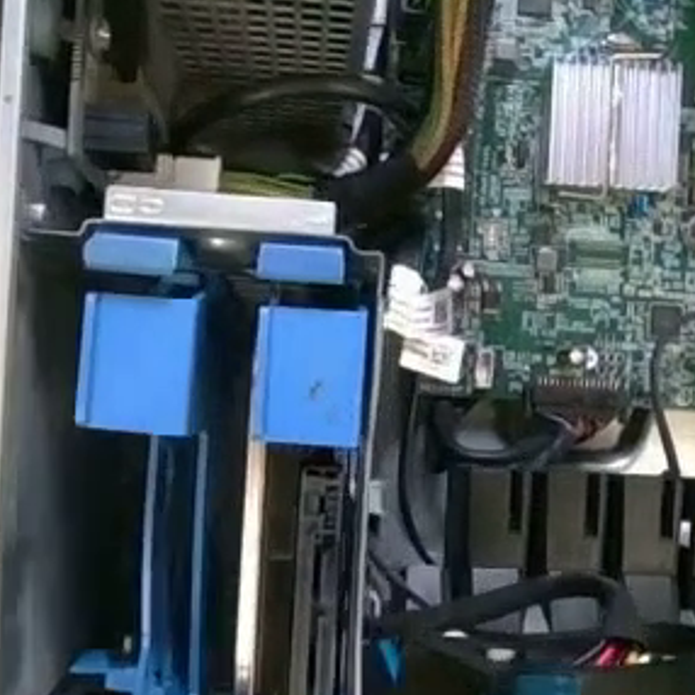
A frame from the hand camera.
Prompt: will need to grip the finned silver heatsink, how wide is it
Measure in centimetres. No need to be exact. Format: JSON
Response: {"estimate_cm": 4}

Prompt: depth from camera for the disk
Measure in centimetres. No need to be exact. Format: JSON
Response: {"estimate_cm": 19}

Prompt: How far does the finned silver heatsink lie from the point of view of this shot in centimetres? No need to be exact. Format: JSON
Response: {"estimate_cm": 32}

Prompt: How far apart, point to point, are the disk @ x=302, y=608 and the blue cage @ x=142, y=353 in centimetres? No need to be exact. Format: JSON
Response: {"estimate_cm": 6}

